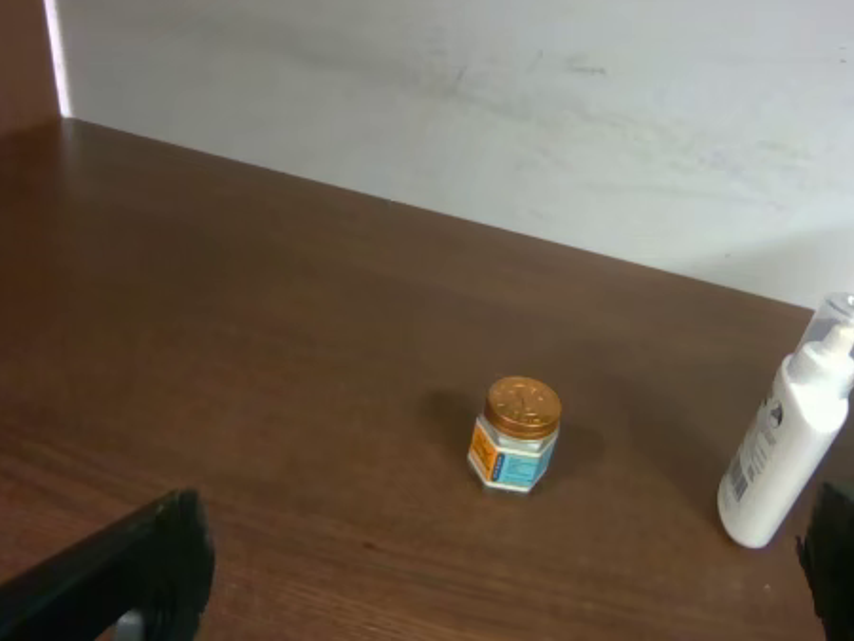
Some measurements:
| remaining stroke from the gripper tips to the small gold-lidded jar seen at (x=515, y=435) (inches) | 7 |
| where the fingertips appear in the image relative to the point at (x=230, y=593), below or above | above |
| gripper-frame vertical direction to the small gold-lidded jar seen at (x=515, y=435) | down |
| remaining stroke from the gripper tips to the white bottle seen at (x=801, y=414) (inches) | 7 |
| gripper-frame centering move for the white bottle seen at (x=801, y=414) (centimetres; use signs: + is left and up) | -14, -10 |
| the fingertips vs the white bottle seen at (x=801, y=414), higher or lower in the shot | lower |
